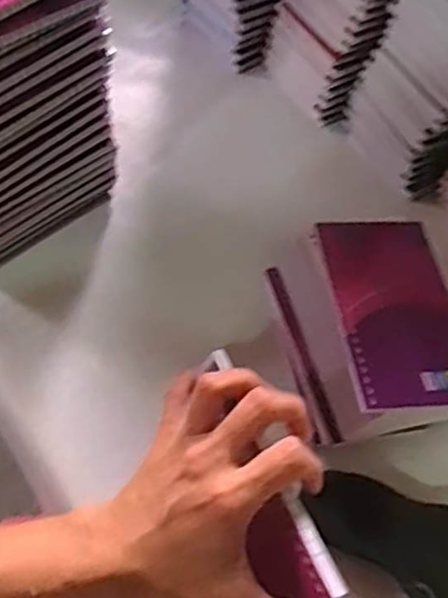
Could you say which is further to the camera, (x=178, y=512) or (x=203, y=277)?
(x=203, y=277)

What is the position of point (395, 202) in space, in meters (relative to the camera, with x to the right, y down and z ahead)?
(0.144, -0.083, 0.570)

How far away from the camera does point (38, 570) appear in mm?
353

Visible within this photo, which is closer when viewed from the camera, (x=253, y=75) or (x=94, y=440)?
(x=94, y=440)

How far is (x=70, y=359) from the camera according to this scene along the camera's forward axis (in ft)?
1.504

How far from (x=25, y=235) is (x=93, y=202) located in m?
0.065

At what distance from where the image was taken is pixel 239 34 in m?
0.575

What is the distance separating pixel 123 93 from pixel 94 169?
0.115 metres

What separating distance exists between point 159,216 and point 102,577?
0.271 m

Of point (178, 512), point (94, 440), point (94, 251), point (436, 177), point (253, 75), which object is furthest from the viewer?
point (253, 75)

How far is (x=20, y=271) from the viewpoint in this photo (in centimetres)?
48.5

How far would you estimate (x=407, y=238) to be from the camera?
0.474 metres

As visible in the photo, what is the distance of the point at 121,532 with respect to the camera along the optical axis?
363 millimetres

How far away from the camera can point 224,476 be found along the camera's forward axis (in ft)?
1.155

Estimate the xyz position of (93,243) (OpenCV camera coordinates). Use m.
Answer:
(-0.100, -0.043, 0.501)

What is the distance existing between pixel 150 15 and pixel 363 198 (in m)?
0.286

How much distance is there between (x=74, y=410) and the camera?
0.443 m

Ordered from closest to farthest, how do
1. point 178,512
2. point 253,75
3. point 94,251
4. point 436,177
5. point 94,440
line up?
point 178,512, point 94,440, point 94,251, point 436,177, point 253,75

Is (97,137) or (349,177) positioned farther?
(349,177)

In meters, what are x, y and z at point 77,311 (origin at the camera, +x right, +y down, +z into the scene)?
(-0.106, 0.008, 0.476)

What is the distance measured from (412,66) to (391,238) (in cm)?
16.4

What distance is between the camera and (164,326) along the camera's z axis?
0.486 metres

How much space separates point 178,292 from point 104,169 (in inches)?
4.25
